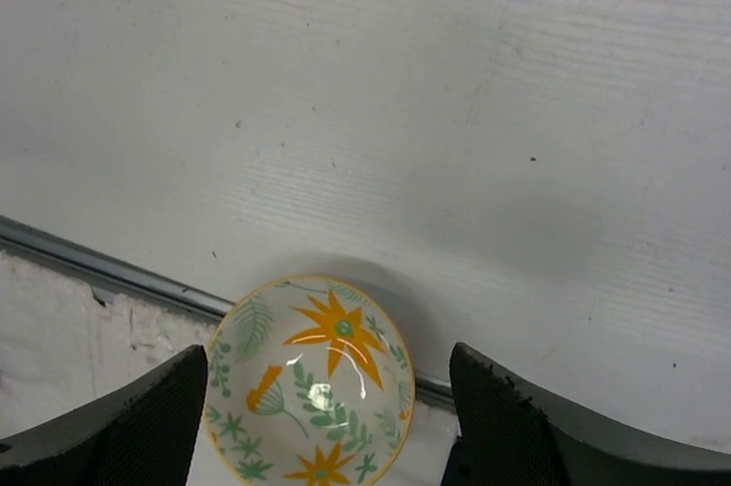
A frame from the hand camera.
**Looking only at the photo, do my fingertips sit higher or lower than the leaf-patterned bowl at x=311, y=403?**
Higher

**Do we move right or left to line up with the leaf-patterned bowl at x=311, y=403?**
Left

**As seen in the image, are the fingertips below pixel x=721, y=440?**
No

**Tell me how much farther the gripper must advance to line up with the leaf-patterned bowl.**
5.6 centimetres

